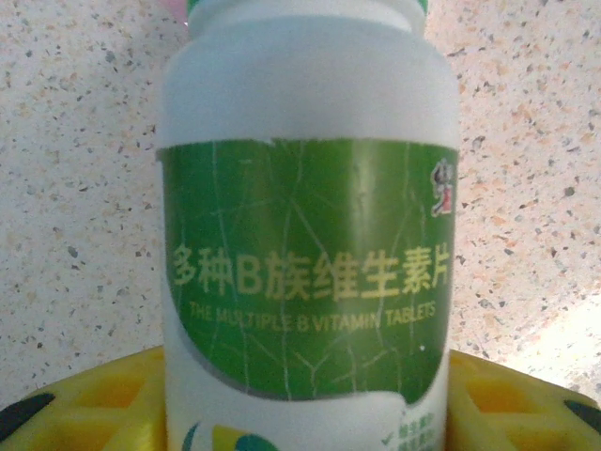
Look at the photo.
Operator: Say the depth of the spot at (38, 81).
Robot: 16.0 centimetres.
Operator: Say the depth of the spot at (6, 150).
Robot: 16.0 centimetres.
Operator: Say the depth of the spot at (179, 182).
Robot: 4.8 centimetres.
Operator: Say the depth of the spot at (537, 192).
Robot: 13.3 centimetres.
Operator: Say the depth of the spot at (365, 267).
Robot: 4.6 centimetres.
